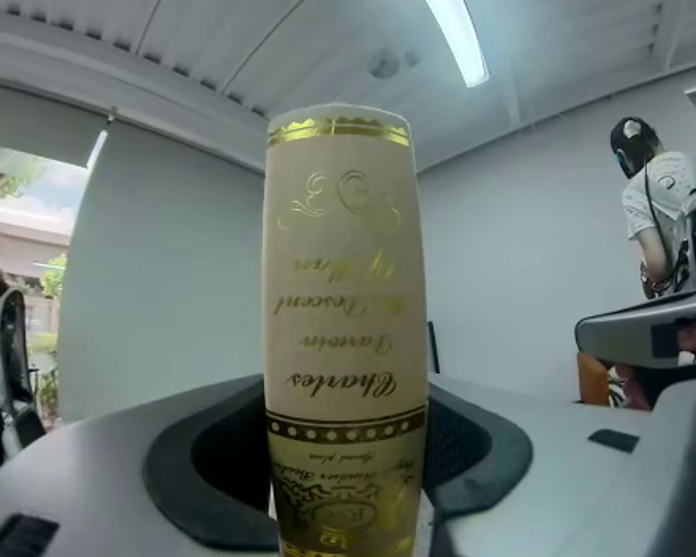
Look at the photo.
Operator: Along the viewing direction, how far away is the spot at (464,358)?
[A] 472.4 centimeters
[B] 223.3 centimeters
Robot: [B]
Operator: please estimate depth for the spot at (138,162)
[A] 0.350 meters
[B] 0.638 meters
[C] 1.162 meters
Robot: [C]
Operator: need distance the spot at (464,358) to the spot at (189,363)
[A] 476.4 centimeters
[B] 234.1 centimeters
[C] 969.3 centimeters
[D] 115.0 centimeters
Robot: [B]
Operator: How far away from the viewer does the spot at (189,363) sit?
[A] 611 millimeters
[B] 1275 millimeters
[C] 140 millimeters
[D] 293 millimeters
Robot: [B]
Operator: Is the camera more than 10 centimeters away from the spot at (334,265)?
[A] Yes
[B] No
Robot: [B]
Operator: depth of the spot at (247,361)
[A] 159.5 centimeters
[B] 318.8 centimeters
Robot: [A]
